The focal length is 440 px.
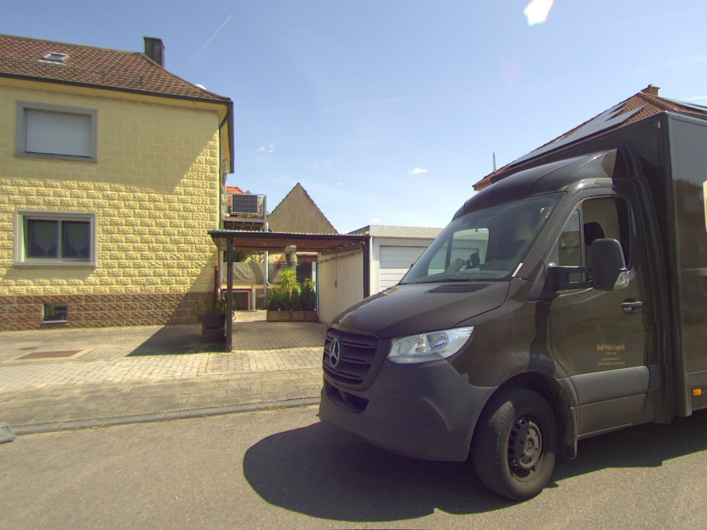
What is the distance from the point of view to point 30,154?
1258cm

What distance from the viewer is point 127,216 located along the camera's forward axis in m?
13.2

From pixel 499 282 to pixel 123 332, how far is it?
35.0 feet

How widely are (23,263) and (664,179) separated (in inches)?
579

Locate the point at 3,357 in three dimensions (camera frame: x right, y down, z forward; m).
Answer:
(-6.09, 1.57, 8.03)

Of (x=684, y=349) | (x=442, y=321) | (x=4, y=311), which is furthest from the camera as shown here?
(x=4, y=311)

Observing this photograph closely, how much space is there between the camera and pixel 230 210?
737 inches

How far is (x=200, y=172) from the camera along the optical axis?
13790 millimetres

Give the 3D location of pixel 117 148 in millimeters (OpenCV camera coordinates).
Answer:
(-6806, -3247, 13147)

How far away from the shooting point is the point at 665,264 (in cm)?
354

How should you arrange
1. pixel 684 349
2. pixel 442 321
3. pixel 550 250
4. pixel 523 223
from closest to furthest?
pixel 442 321
pixel 550 250
pixel 684 349
pixel 523 223

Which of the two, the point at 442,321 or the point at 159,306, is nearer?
the point at 442,321

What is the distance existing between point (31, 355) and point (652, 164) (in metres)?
9.72

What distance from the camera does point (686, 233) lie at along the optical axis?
3.53m

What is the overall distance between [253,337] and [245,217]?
966 centimetres

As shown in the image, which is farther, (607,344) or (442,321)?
(607,344)

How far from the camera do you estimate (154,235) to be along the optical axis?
1341 centimetres

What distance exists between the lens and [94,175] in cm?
1299

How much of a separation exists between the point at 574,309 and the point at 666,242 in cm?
123

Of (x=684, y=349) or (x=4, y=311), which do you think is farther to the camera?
(x=4, y=311)

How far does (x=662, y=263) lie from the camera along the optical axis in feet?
11.5

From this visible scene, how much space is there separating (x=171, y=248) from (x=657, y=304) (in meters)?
12.9

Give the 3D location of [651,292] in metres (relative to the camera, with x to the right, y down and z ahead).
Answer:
(2.46, 0.22, 3.43)
